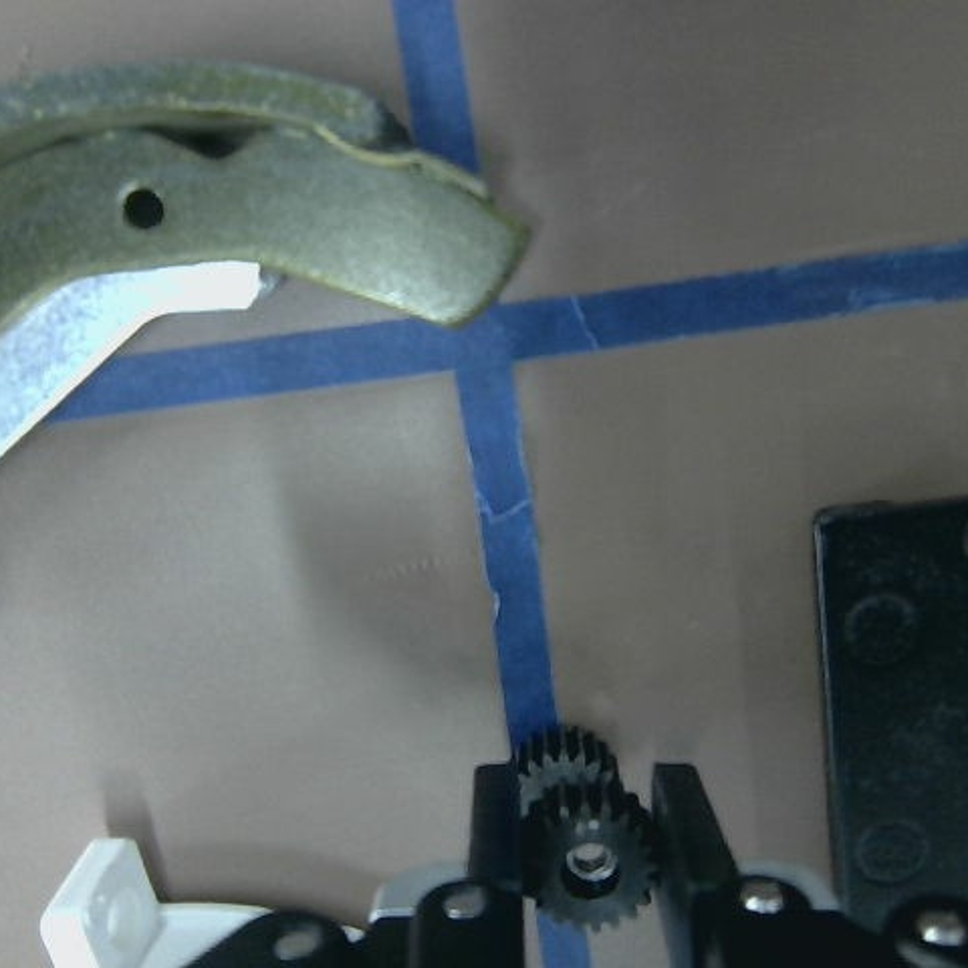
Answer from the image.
Input: What is the Euclidean distance from the gripper fingertips to the small gear located at 589,835? Use a full sentence.
Output: From the fingertips, the distance to the small gear located at 589,835 comes to 1.1cm.
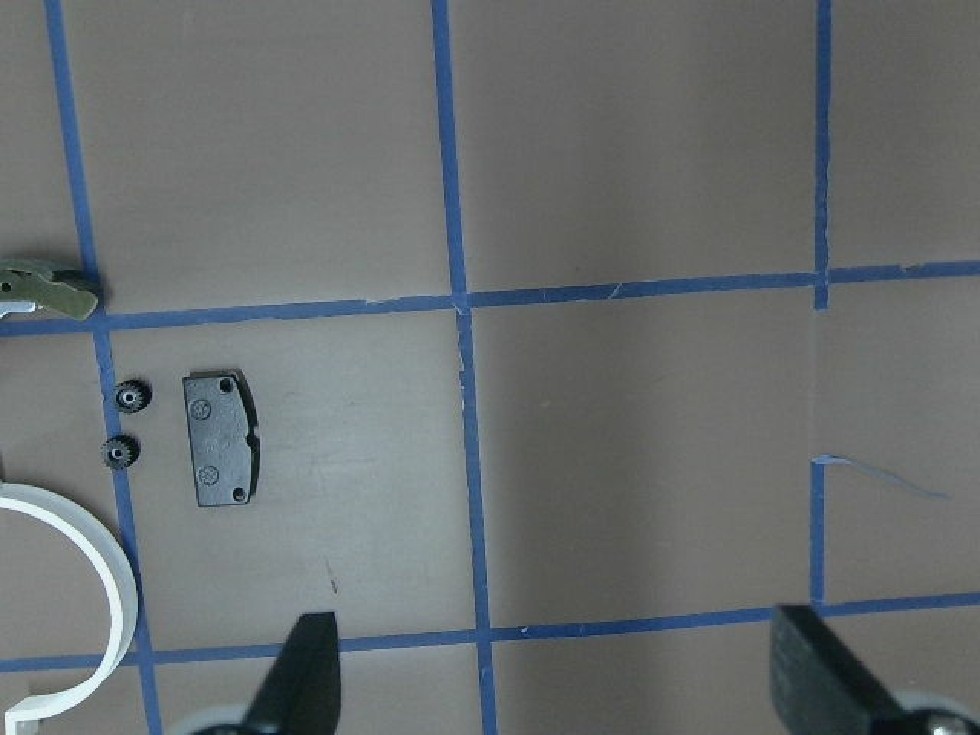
Input: What is the Euclidean distance from the gripper fingertips to the small gear located at 120,450? Use a full sentence.
Output: From the fingertips, the distance to the small gear located at 120,450 comes to 40.8cm.
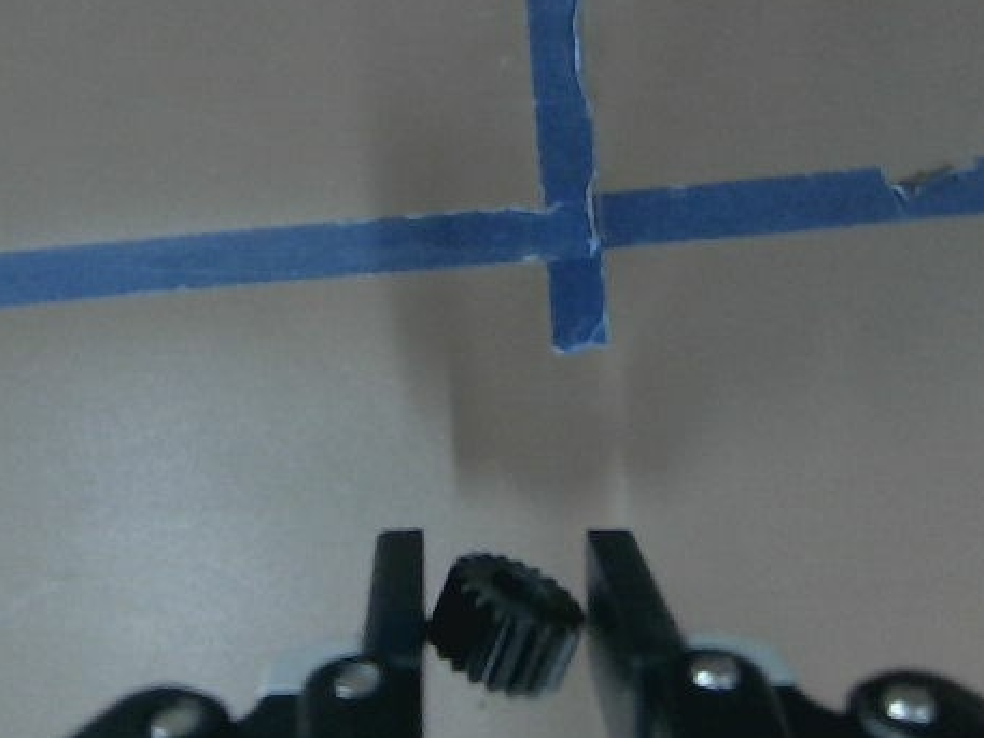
Input: What is the Euclidean distance from the gripper fingertips to the small gear? Use a full sentence.
Output: From the fingertips, the distance to the small gear comes to 1.7cm.
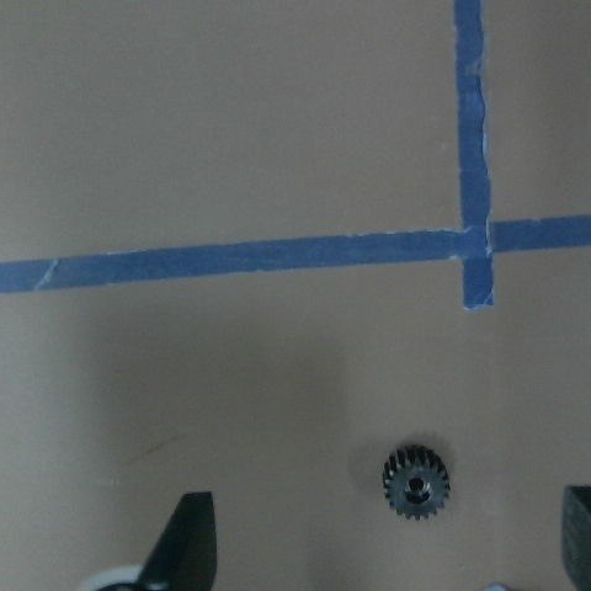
Input: What is the Euclidean distance from the gripper fingertips to the small gear? Use a full sentence.
Output: From the fingertips, the distance to the small gear comes to 3.6cm.
